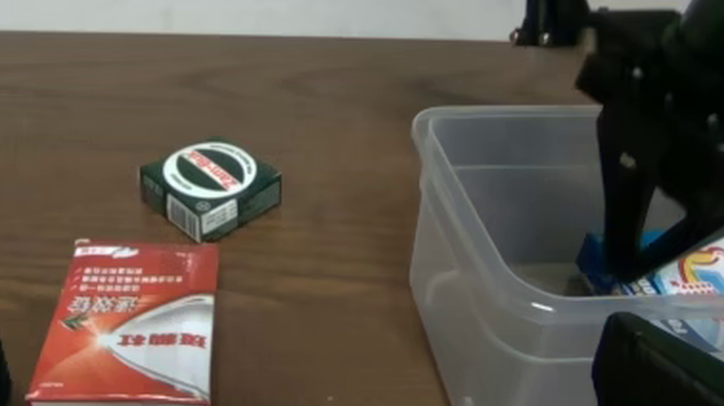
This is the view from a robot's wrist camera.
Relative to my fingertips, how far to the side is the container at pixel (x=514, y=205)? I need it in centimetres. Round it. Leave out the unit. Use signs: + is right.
+13
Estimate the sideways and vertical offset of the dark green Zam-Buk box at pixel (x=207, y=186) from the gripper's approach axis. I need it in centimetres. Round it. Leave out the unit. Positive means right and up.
[-5, -12]
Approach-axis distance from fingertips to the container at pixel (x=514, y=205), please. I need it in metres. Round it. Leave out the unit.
0.22
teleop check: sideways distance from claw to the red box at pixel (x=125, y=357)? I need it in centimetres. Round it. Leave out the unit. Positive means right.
-7
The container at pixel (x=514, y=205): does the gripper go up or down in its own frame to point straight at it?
down
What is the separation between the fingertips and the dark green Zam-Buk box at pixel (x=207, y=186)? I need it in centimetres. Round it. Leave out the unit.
27
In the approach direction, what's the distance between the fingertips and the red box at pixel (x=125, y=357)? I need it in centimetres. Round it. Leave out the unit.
12
